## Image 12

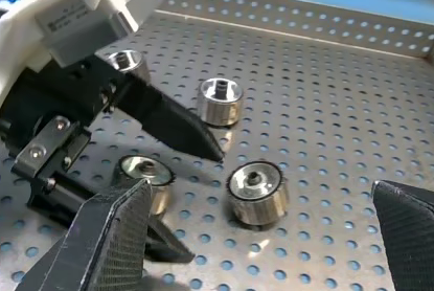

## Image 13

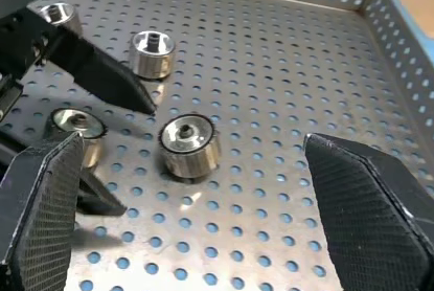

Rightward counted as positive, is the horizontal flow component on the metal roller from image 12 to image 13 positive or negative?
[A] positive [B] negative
[B] negative
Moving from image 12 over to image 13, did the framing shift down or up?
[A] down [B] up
[A] down
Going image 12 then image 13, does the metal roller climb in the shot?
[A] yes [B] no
[A] yes
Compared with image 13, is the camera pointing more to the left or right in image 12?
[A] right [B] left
[B] left
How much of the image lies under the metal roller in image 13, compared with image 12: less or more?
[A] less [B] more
[B] more
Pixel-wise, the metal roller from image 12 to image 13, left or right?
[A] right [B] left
[B] left
